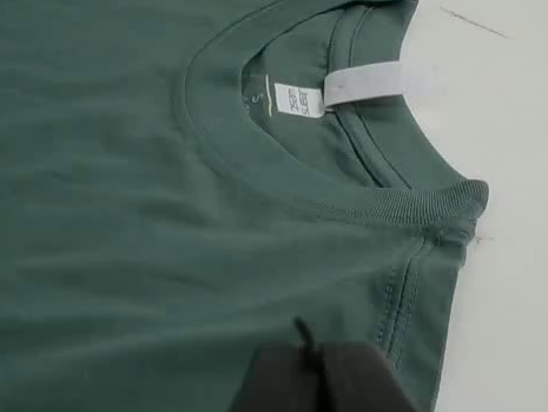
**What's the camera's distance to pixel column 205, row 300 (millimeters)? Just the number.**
340

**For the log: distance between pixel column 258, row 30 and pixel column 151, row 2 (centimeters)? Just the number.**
5.8

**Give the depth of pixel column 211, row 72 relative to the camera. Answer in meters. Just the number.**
0.446

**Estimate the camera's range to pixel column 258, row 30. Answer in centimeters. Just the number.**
47.5

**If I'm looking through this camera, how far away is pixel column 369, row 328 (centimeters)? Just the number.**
33.1

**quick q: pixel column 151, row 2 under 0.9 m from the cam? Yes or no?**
Yes.

